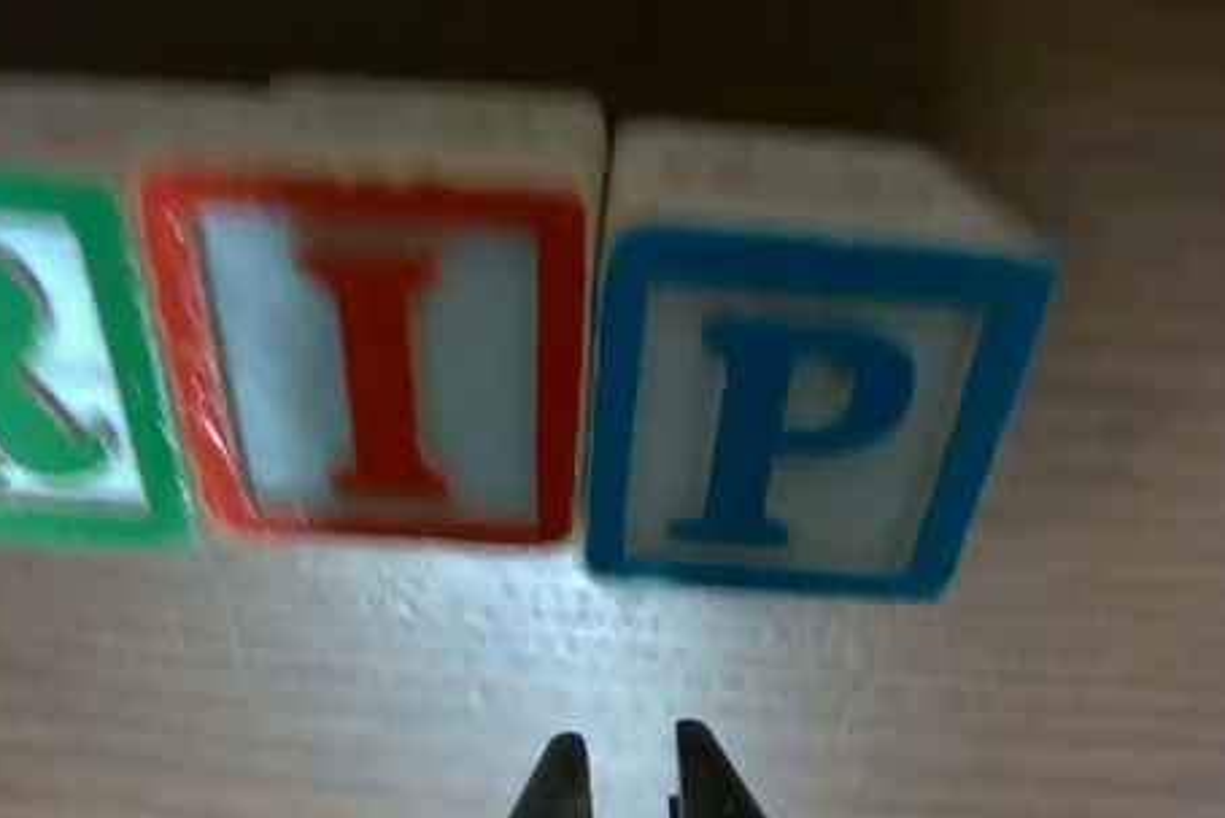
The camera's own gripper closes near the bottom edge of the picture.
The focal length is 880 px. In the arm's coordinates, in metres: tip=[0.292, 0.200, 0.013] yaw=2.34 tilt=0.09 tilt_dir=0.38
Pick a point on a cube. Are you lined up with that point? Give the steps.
Cube: pixel (827, 287)
Going straight down, the gripper lands at: (612, 658)
Gap right in the picture ≈ 0.015 m
Gap up in the picture ≈ 0.060 m
Picture right, in the arm's axes = (cos(yaw), sin(yaw)) = (cos(2.34), sin(2.34)) = (-0.696, 0.718)
Picture up, in the arm's axes = (-sin(yaw), cos(yaw)) = (-0.718, -0.696)
Move = gap right × picture right + gap up × picture up = 0.015 × (-0.696, 0.718) + 0.060 × (-0.718, -0.696) = (-0.054, -0.031) m
New position = tip + move = (0.292, 0.200) + (-0.054, -0.031) = (0.238, 0.169) m
Length of the move = √((-0.054)² + (-0.031)²) = 0.062 m
Lined up (within 0.02 m)? 0.062 ≥ 0.02, so no
